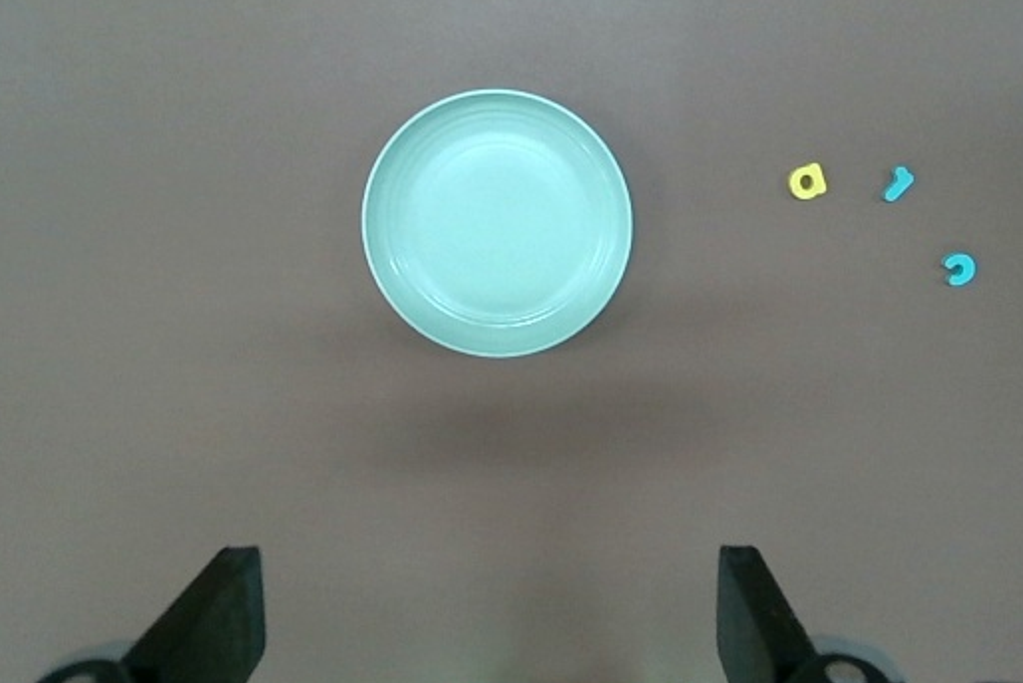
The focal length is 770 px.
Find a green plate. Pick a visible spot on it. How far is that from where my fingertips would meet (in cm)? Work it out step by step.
Where the fingertips would meet: pixel (493, 563), depth ≈ 16.4 cm
Green plate: pixel (498, 214), depth ≈ 58.5 cm
Ahead = object depth − fingertip depth = 58.5 − 16.4 = 42.1 cm
Right of the fingertips ≈ -2.2 cm
Down from the fingertips ≈ -10.6 cm
Straight-line distance = √(ahead² + right² + down²) = √(42.1² + (-2.2)² + (-10.6)²) = 43.5 cm
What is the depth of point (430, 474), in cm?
63.3
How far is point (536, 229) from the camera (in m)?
0.587
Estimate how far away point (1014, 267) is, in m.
0.596
